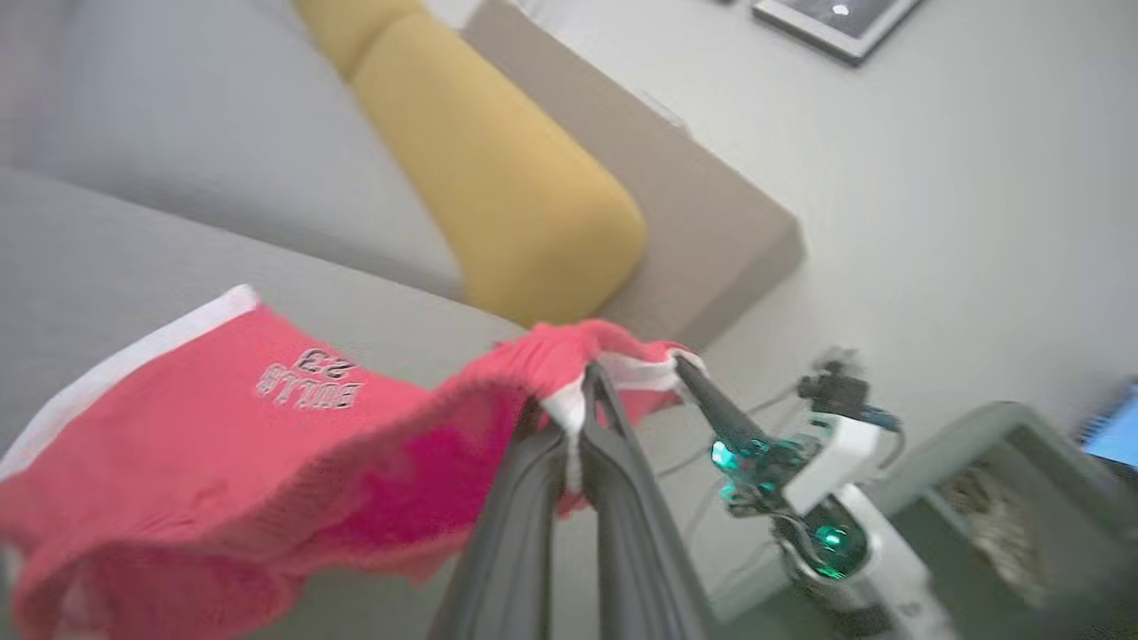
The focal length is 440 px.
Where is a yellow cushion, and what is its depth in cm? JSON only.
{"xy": [535, 214], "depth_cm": 85.6}
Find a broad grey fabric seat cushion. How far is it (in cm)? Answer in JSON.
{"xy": [203, 123], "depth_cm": 60.1}
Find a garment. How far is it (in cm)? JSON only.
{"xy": [231, 465], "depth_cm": 23.4}
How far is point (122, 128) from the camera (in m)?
0.48
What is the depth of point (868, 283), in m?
1.08
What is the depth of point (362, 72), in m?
1.24
